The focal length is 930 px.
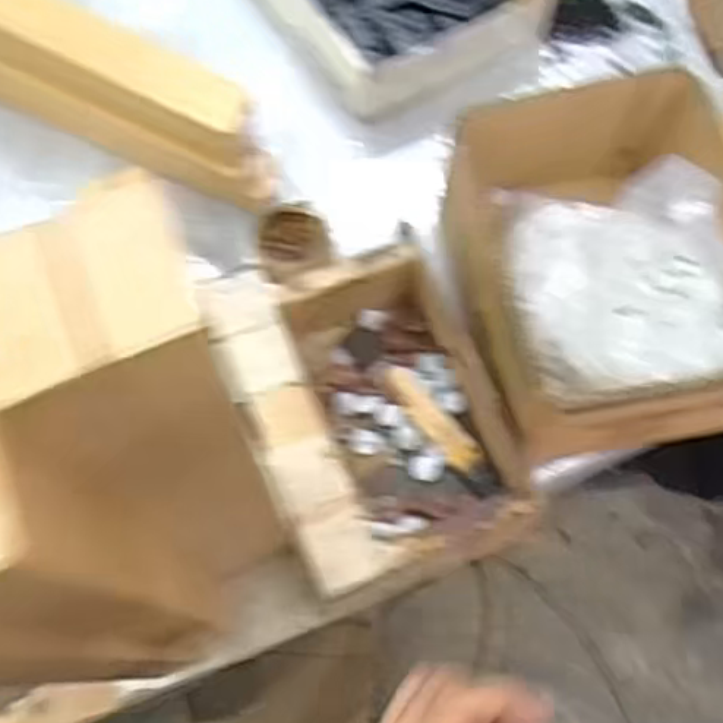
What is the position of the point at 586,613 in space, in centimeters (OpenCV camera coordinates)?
(35.0, 39.2, 145.6)

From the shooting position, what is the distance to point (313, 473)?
23.89 inches

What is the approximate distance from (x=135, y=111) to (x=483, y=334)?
339 millimetres

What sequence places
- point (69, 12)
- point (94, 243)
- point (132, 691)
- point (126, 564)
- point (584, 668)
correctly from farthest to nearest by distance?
point (584, 668) → point (69, 12) → point (132, 691) → point (126, 564) → point (94, 243)

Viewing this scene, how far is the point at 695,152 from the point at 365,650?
0.923 metres

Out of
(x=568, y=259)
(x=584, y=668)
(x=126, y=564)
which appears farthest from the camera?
(x=584, y=668)

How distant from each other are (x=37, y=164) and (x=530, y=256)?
436 mm

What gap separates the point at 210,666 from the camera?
2.003 ft

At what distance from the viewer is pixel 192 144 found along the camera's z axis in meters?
0.744

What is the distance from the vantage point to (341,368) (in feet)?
2.294

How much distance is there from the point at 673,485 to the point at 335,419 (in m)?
0.939

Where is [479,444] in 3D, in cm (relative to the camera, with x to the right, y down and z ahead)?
(8.6, 6.0, 67.8)

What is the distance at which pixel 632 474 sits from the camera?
1483mm

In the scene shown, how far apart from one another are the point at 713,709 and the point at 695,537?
0.252 meters

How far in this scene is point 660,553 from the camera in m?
1.475

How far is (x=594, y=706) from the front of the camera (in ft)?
4.482

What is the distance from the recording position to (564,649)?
1392 mm

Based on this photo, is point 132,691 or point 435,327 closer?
point 132,691

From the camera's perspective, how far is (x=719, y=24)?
0.213 meters

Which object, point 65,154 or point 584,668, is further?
point 584,668

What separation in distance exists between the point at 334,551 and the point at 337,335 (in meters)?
0.192

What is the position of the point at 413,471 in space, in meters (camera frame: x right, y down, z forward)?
(0.038, 0.080, 0.675)

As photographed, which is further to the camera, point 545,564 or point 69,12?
point 545,564
